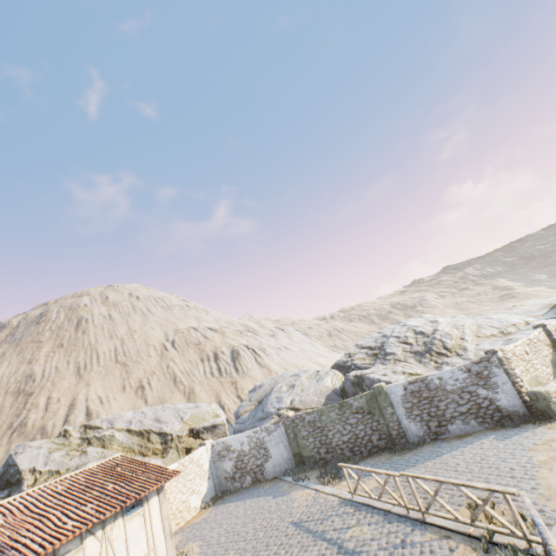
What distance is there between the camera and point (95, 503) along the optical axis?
9898 millimetres

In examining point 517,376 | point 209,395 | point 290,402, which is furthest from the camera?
point 209,395

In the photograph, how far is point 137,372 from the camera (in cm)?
4725

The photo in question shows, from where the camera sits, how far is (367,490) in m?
10.5

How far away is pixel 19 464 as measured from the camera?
17.8 metres

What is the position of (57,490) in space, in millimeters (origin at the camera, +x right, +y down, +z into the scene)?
(-8541, 8238, 10781)

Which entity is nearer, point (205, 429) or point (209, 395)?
point (205, 429)

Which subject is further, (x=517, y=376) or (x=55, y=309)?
(x=55, y=309)

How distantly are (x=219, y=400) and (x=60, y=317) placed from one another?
48136 millimetres

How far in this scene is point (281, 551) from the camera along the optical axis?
9.54m

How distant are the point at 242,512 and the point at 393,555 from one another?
8977 mm

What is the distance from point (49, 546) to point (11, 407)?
45523 millimetres

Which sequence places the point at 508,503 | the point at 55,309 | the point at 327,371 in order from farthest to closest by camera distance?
the point at 55,309
the point at 327,371
the point at 508,503

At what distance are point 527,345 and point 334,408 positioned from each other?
11.1m

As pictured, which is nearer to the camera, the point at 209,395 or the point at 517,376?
the point at 517,376

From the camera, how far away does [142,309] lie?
71500mm

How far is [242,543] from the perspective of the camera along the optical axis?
10945 mm

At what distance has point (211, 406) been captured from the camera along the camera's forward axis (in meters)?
25.6

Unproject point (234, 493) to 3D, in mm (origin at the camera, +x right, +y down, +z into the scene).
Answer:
(-2695, 13209, 17078)

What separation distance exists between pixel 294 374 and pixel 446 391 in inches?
547

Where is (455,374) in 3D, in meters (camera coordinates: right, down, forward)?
(9.05, 4.94, 14.16)

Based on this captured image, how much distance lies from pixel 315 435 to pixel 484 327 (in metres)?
18.6

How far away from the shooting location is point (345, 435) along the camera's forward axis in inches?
635
